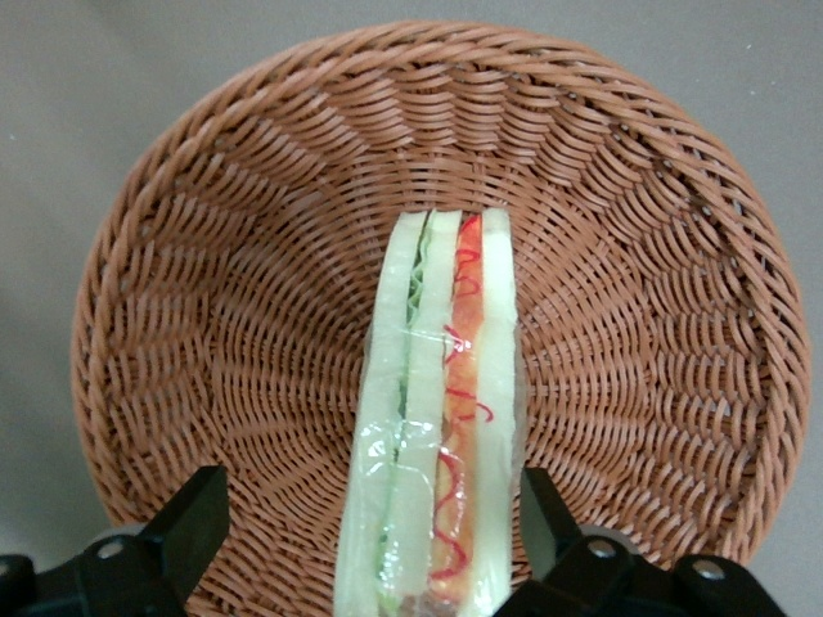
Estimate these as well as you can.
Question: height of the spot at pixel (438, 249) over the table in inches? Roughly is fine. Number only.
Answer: 2

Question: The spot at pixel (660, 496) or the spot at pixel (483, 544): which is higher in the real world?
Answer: spot at pixel (483, 544)

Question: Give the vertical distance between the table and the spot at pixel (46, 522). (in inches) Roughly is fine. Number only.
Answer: 0

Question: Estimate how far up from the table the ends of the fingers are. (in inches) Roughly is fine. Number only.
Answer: 4

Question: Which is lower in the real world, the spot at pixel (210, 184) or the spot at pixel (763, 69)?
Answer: spot at pixel (763, 69)

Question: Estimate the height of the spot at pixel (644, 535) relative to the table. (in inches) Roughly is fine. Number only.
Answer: 1

